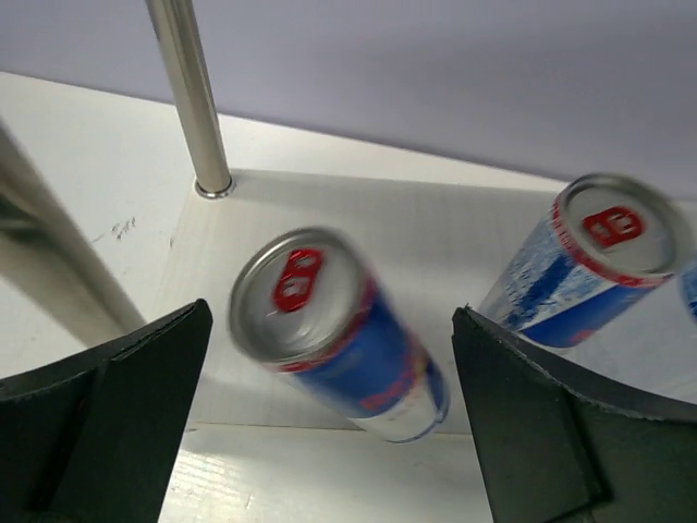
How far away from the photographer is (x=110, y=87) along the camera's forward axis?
0.474 meters

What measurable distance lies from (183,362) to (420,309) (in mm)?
188

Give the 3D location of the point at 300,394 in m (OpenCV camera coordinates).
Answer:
(-0.027, 0.077, 0.250)

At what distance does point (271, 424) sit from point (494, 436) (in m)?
0.161

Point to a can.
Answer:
[339, 339]

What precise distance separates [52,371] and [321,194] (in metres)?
0.264

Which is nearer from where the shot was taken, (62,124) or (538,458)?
(538,458)

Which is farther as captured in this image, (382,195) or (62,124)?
(62,124)

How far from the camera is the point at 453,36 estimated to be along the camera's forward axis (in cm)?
35.9

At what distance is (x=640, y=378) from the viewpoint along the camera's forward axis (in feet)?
0.770

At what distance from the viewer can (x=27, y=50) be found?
45.6 cm

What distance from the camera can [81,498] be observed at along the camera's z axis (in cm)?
7.9

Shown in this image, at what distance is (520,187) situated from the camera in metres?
0.444

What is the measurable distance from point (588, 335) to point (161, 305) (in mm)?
243

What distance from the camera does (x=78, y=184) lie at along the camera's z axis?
0.402 meters

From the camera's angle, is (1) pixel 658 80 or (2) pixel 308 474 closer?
(2) pixel 308 474

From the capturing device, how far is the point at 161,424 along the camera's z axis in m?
0.112

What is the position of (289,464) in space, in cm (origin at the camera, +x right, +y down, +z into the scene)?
(-3.9, 13.6, 28.7)
